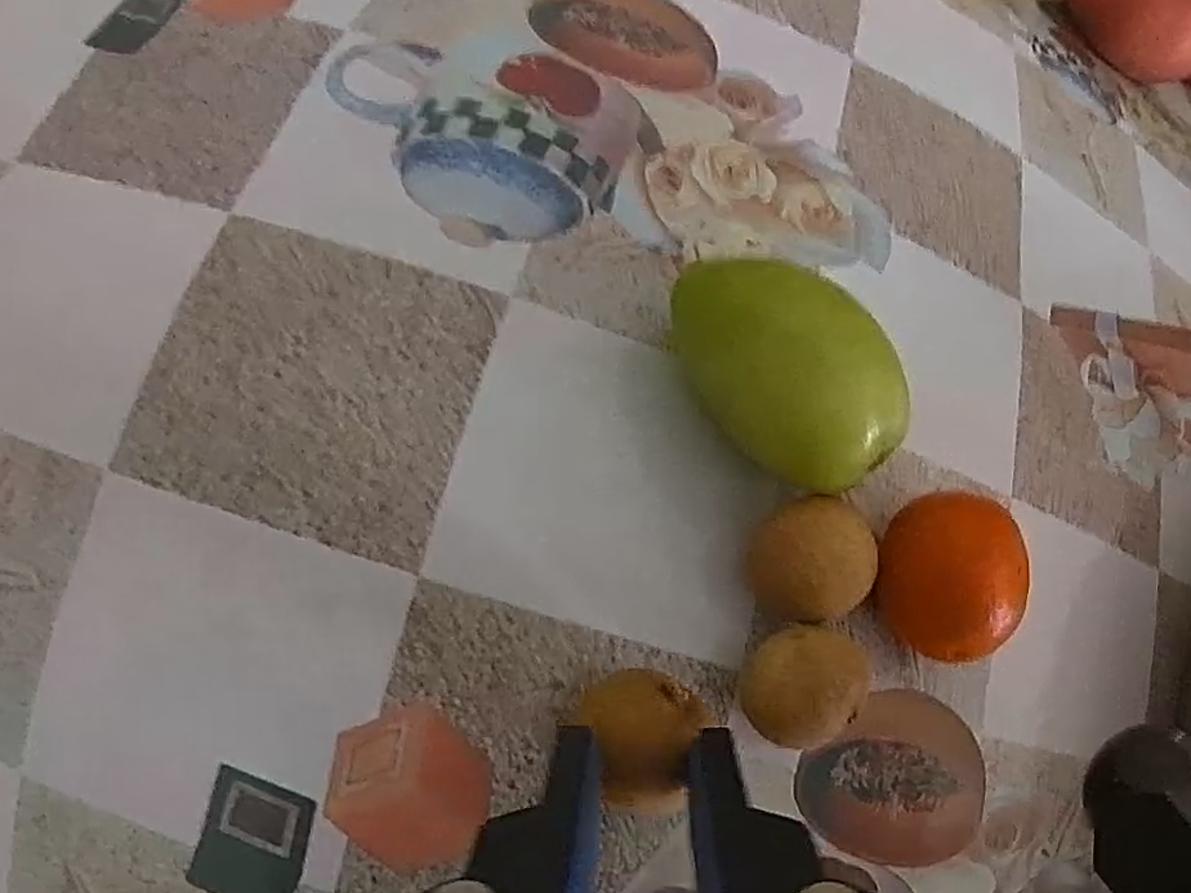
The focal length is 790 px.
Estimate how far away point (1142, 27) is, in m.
0.228
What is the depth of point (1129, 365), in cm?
21.4
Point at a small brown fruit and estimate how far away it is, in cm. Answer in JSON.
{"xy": [641, 715], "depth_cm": 13.0}
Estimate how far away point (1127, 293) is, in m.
0.221
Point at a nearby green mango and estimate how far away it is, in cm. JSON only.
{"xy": [789, 373], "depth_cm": 13.8}
